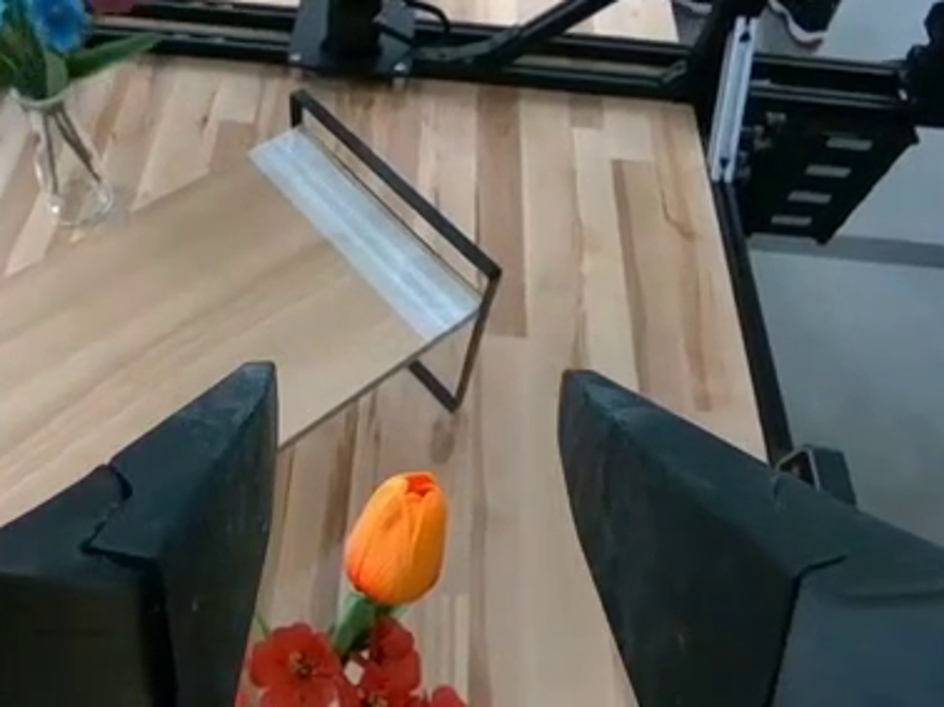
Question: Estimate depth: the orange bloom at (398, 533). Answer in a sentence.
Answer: The depth of the orange bloom at (398, 533) is 26.6cm.

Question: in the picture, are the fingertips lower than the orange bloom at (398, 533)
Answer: No.

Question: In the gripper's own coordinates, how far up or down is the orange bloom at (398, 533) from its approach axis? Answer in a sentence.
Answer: In the tool frame, the up-or-down offset from the tool line to the orange bloom at (398, 533) is 11.7cm down.

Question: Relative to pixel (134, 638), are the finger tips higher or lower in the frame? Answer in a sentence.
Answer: The finger tips are higher in the frame.

